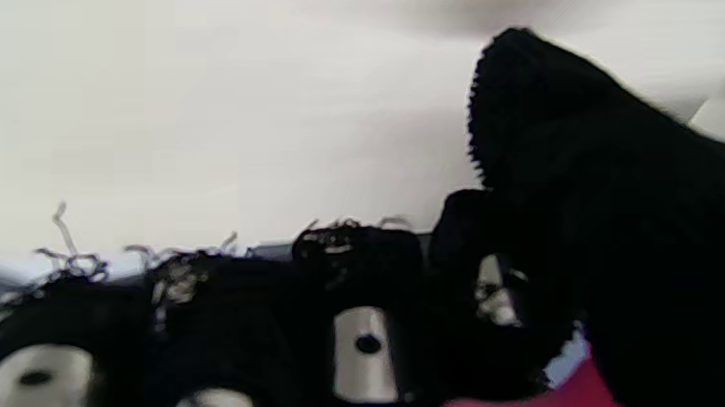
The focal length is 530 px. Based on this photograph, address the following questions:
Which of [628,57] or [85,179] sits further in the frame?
[85,179]

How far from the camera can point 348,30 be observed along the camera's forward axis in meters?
0.161

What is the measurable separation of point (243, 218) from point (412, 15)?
193 millimetres

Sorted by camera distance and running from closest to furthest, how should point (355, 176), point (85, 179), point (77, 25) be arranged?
point (77, 25) → point (85, 179) → point (355, 176)

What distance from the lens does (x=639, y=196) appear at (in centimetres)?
6.5

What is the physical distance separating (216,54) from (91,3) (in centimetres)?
3.8

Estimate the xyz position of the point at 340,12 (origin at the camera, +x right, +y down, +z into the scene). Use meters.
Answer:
(-0.007, -0.056, 0.153)

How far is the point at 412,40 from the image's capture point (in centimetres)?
17.1

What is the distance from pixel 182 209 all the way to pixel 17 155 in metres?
0.095

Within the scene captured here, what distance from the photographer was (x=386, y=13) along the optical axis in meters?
0.156

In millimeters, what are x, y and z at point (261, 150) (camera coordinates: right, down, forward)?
(-45, -23, 233)

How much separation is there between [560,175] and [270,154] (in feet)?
0.588

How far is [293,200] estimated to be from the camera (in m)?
0.300

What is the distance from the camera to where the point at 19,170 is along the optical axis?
21.8cm

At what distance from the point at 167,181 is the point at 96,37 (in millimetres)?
111

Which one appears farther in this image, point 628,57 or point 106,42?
point 628,57

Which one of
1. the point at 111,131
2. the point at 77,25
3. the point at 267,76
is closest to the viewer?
the point at 77,25

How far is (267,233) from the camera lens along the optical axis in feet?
1.164

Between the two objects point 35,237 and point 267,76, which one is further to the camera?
point 35,237

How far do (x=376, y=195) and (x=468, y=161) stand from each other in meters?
0.060

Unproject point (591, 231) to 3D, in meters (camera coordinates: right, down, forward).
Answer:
(0.029, 0.003, 0.068)

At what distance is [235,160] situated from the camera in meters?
0.240

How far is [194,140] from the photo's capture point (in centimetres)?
21.6
